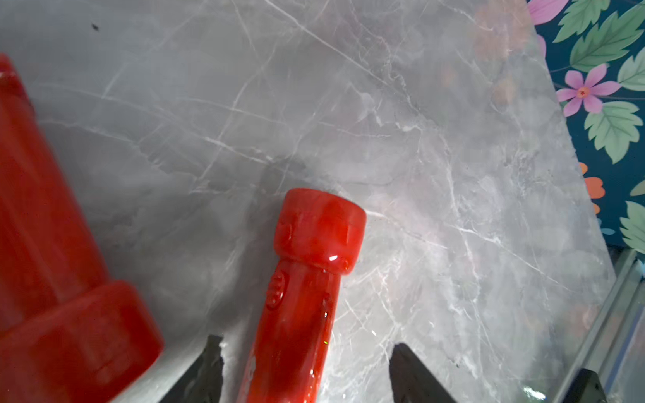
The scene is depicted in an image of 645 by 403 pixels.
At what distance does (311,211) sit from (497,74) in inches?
11.22

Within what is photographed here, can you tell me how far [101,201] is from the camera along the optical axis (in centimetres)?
11.5

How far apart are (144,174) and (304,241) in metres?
0.084

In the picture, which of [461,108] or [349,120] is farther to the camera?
[461,108]

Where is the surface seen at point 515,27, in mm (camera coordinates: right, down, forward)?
(223, -189, 316)

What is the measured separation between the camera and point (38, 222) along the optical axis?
0.082 meters

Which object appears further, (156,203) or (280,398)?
(156,203)

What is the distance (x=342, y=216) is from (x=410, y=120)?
0.428 ft

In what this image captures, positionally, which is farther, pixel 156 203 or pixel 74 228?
pixel 156 203

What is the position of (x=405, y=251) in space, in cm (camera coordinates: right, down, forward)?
(6.2, 3.5, 19.6)

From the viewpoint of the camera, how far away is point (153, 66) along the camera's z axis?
5.21 inches

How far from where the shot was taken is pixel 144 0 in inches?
5.29

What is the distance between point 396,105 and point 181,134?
15.7 centimetres

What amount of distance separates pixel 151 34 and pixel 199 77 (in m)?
0.028

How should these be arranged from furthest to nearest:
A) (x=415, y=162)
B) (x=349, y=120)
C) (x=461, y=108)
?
(x=461, y=108), (x=415, y=162), (x=349, y=120)

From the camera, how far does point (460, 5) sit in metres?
0.270

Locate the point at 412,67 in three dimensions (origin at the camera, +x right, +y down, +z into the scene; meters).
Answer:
(0.076, -0.105, 0.225)

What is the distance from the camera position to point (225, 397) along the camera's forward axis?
5.05 inches

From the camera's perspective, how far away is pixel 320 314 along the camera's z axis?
117mm

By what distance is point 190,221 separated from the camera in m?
0.131

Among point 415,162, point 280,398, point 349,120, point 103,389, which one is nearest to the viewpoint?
point 103,389

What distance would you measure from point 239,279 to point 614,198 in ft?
1.732

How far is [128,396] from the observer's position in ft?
0.362
